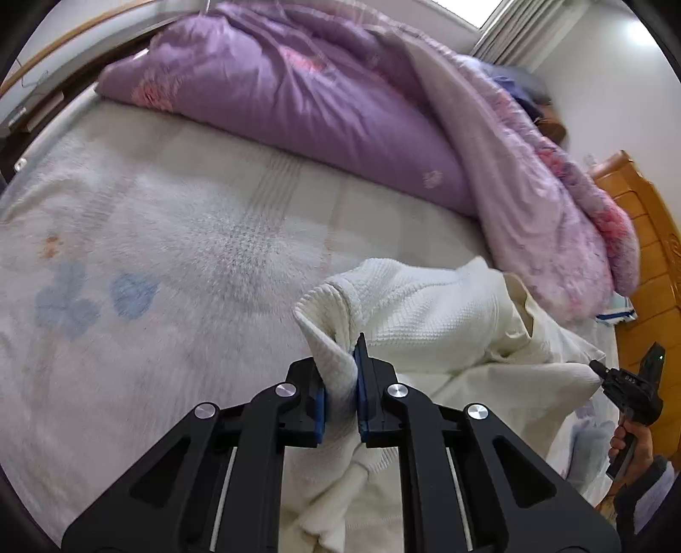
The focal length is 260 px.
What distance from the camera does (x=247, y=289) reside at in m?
0.21

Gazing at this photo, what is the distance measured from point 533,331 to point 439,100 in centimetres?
37.8

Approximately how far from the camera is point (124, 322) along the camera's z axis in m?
0.15

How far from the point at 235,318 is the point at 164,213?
127 mm

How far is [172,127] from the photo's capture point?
24.7cm

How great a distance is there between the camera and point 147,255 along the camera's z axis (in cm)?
18.5

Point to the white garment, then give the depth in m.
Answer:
(426, 315), 0.153 m

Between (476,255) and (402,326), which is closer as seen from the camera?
(402,326)

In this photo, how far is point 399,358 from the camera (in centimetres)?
14.5

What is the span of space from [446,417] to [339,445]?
62 millimetres

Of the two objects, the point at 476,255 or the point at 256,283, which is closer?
the point at 256,283

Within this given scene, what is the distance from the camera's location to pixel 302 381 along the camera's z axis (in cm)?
8.9

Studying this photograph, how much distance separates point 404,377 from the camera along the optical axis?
0.494 ft

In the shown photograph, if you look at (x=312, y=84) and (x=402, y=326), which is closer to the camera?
(x=402, y=326)

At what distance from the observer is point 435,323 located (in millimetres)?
153

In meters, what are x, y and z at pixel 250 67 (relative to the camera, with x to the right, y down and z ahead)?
(-0.117, -0.274, 0.250)

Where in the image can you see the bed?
(179, 238)

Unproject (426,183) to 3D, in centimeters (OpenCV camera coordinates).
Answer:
(12.0, -12.7, 33.3)

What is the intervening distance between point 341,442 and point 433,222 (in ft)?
0.99
